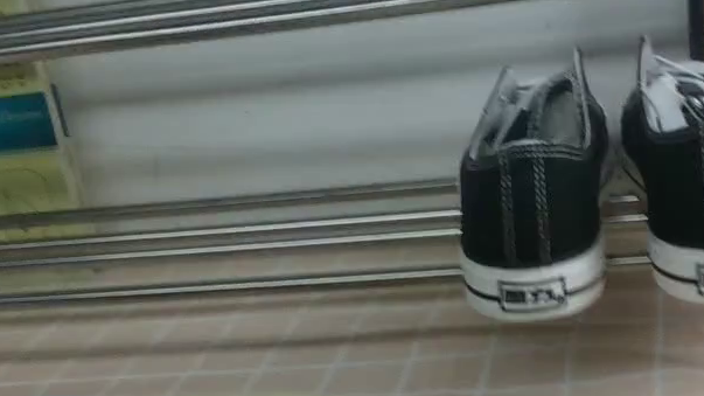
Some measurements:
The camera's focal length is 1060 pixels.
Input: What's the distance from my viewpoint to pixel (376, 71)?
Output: approximately 811 millimeters
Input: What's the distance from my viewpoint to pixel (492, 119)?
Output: approximately 598 millimeters
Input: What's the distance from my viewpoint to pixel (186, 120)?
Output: approximately 864 millimeters
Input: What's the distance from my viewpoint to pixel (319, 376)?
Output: approximately 635 millimeters
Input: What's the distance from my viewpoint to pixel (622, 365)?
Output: approximately 574 millimeters
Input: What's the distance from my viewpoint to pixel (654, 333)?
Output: approximately 602 millimeters
